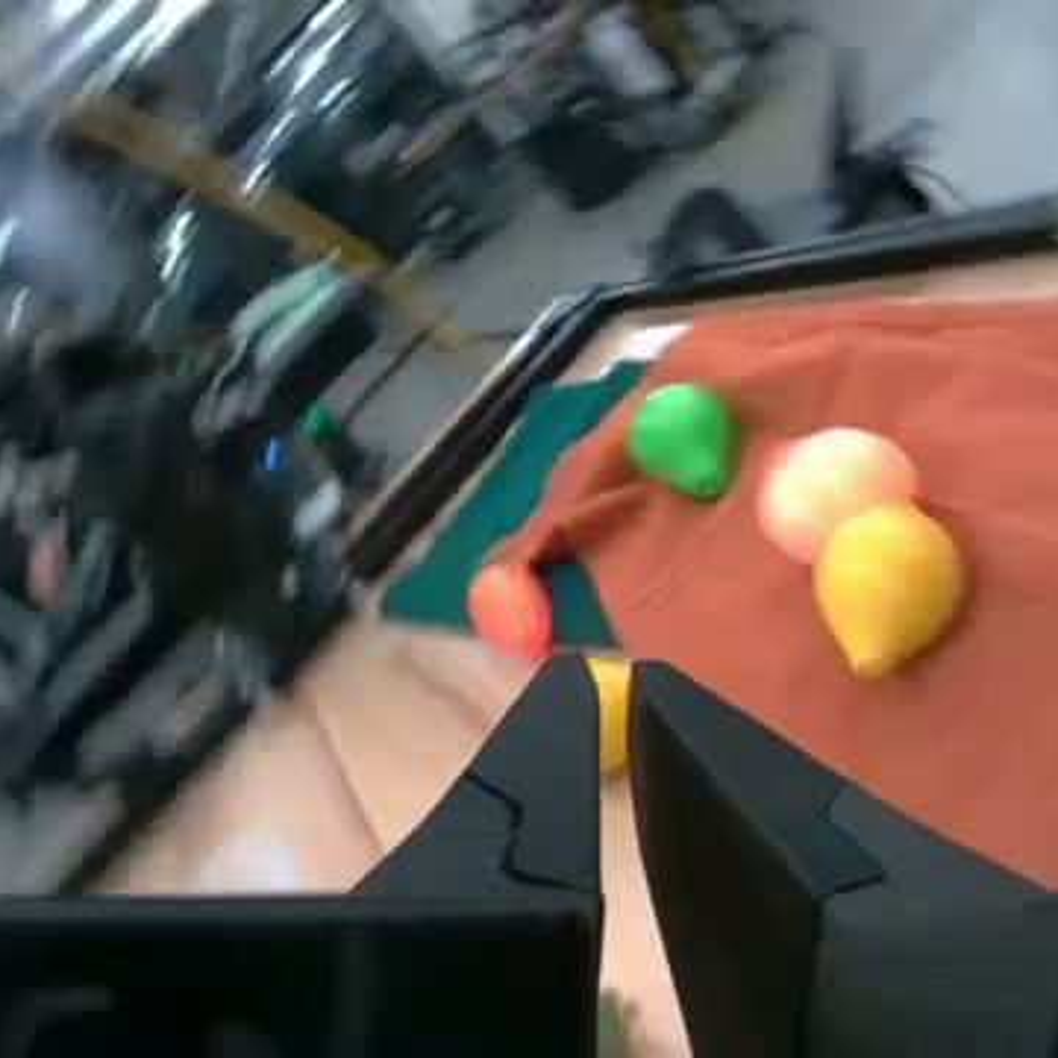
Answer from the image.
the yellow lemon seen at (889,574) aperture needed: 45 millimetres.
depth to the yellow lemon seen at (889,574): 289 millimetres.
